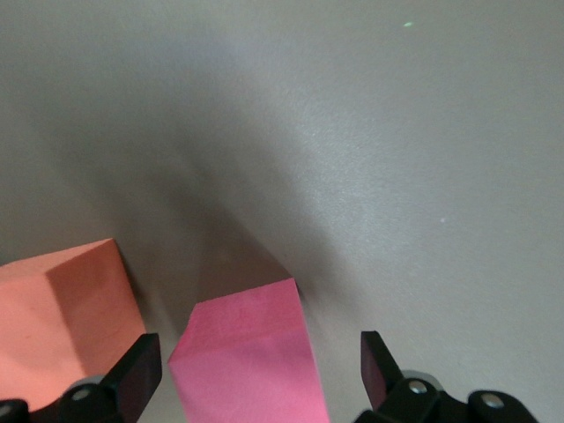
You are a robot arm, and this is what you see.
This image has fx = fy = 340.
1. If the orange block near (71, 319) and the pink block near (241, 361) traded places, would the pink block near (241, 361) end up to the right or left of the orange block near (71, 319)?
left
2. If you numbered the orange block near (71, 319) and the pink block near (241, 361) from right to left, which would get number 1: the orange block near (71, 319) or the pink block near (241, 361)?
the pink block
